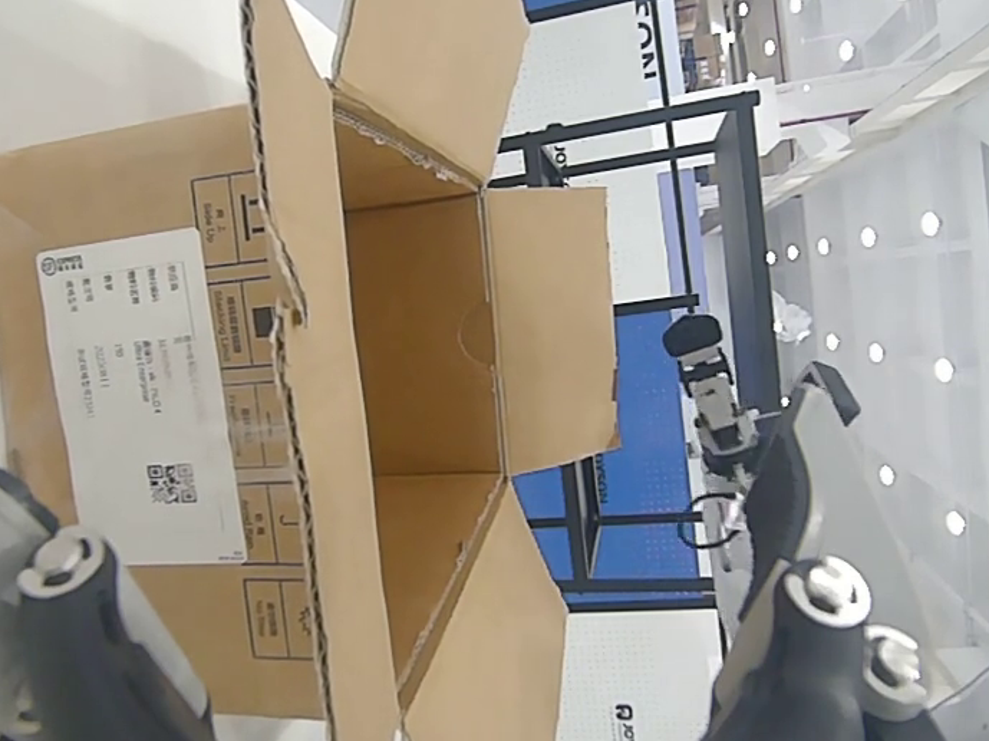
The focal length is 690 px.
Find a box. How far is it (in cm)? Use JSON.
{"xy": [286, 260], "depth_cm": 12.4}
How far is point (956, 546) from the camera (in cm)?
505.3
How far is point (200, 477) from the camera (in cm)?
26.5
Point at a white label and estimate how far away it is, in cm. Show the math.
Pixel: (132, 355)
Opposite edges: (116, 240), (164, 564)
Size in pixels = sqrt((164 - 116)**2 + (564 - 240)**2) = 328 px
Physical size ~ 12.9 cm
Distance from the camera = focal length * physical size / size in pixels = 690 * 12.9 / 328 = 27.1 cm
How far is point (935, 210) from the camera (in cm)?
486.9
